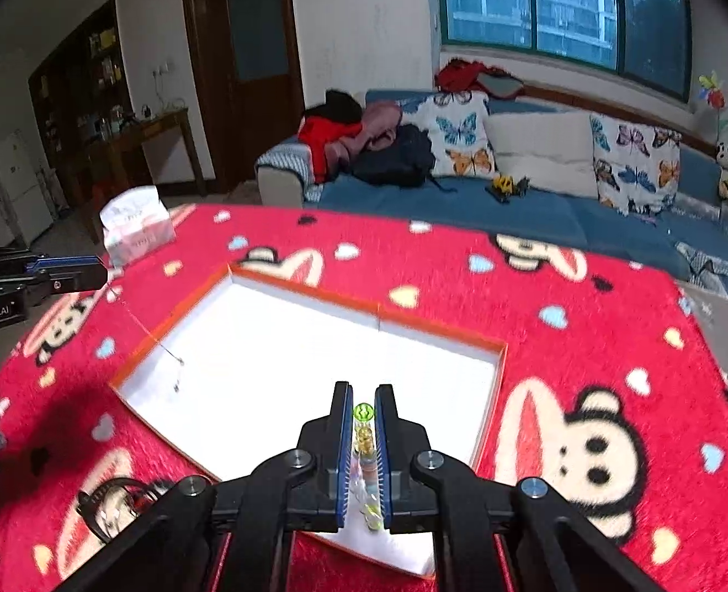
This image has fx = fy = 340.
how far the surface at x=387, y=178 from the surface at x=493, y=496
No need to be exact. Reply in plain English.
The Euclidean distance from the surface at x=387, y=178 to the surface at x=493, y=496 measures 55 inches.
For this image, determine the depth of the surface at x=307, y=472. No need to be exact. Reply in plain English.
The camera sees the surface at x=307, y=472 at a depth of 3 inches.
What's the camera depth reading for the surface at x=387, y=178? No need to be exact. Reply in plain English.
The range from the camera to the surface at x=387, y=178 is 53 inches.
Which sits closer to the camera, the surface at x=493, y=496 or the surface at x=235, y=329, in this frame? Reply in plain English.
Looking at the surface at x=493, y=496 and the surface at x=235, y=329, what sits nearer the lens is the surface at x=493, y=496.
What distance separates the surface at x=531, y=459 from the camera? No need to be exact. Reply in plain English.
The depth at the surface at x=531, y=459 is 8 inches.
